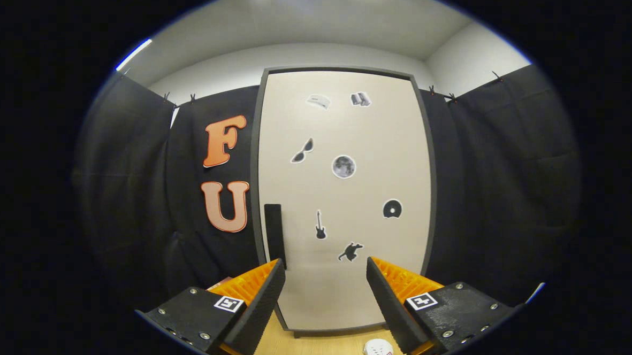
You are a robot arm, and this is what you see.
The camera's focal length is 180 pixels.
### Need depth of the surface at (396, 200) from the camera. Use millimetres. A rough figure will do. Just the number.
326

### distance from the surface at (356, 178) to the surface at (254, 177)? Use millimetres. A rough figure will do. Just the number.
199

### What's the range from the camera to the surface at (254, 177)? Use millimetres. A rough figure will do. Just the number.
333

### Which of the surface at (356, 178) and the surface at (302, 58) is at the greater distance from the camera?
surface at (302, 58)

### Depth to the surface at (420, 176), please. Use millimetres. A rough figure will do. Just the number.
329

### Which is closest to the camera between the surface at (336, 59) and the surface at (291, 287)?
surface at (291, 287)

